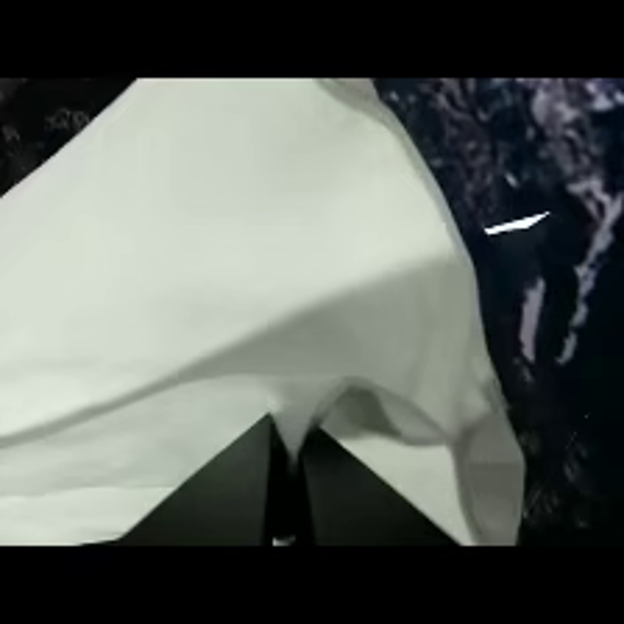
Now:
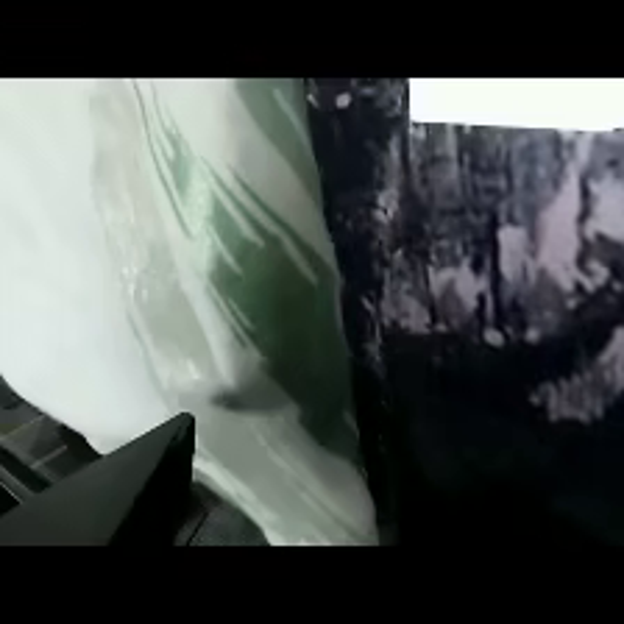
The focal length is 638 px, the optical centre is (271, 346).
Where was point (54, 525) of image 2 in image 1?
on the gripper
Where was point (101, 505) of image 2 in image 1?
on the gripper
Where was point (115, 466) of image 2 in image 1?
on the gripper
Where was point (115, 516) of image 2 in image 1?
on the gripper
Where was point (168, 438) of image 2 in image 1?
on the gripper
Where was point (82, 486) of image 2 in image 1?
on the gripper
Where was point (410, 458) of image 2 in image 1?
on the gripper
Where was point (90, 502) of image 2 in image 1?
on the gripper
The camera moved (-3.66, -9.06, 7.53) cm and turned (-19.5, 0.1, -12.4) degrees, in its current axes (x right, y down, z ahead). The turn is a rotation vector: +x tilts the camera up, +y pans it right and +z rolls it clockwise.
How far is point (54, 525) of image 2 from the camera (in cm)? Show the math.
Same point in image 1: it moves with the camera, so can't triangulate
Estimated depth ≈ 10.3 cm
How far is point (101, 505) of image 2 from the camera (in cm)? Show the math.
Same point in image 1: it moves with the camera, so can't triangulate
Estimated depth ≈ 11.1 cm
